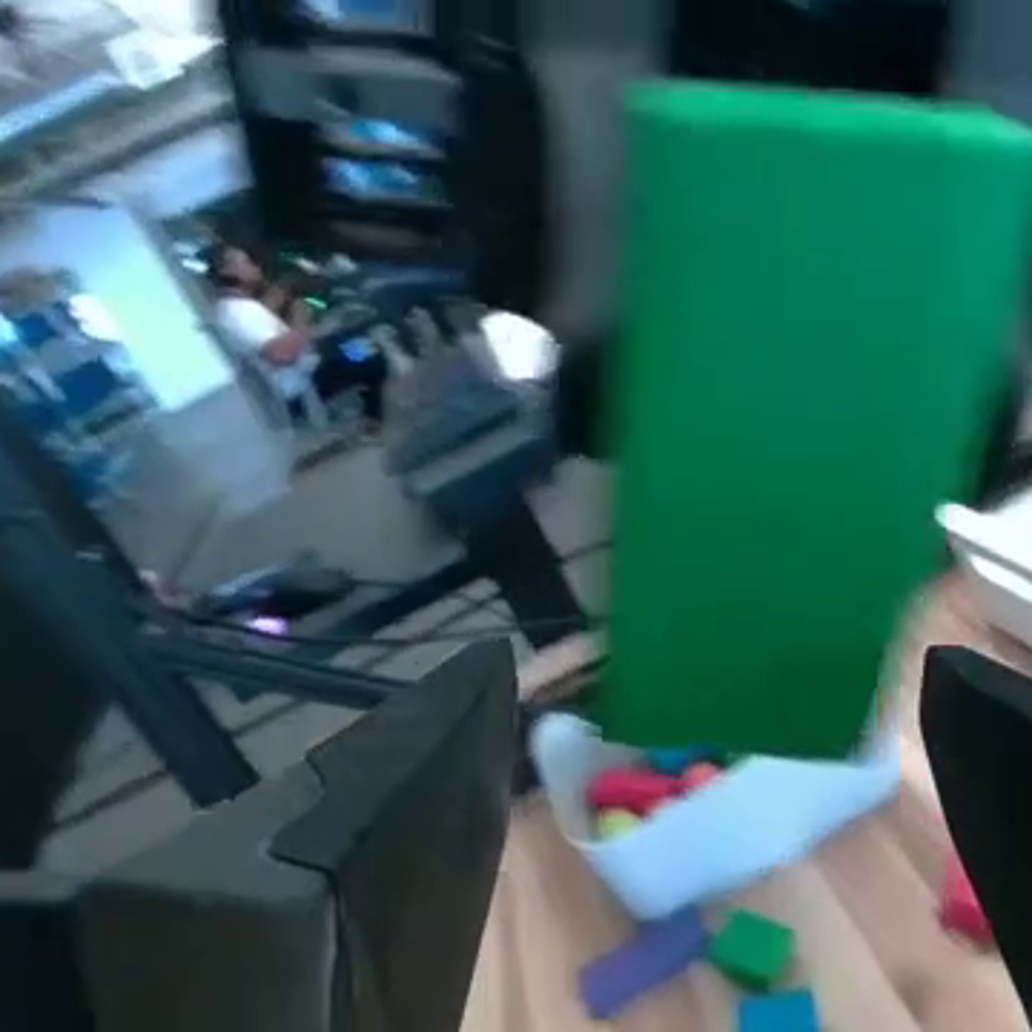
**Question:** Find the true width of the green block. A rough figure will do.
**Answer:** Around 33 millimeters, I'd say.

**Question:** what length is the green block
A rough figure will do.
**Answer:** Approximately 62 millimeters.

